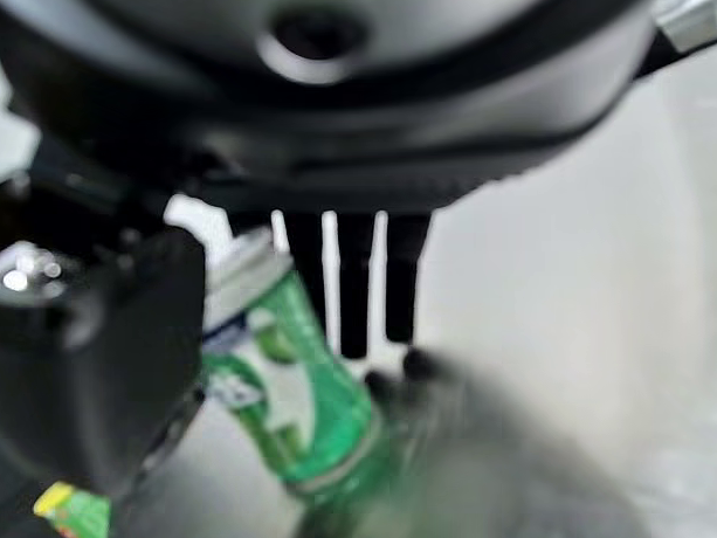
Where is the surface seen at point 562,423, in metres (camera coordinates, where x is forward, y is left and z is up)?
(0.092, -0.053, -0.041)

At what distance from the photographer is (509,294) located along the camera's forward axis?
150 millimetres

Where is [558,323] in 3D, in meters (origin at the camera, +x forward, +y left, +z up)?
(0.120, -0.067, -0.018)

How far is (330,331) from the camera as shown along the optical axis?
0.454 ft

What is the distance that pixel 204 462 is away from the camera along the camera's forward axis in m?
0.20

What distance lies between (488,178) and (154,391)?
0.257ft

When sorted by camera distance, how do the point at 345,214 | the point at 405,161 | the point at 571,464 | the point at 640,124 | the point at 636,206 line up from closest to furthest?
the point at 405,161
the point at 571,464
the point at 345,214
the point at 636,206
the point at 640,124

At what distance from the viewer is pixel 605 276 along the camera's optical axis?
125mm

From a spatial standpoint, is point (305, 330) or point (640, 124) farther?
point (640, 124)

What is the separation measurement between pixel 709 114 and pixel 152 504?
352mm

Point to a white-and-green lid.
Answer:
(245, 274)

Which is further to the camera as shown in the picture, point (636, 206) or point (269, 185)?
point (636, 206)

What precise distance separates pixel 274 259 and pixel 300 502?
0.289 feet

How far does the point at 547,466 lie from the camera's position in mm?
86

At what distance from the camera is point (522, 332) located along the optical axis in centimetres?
12.7

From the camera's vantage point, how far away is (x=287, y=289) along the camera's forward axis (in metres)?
0.10

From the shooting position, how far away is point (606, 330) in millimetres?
107

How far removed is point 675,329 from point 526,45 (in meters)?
0.09
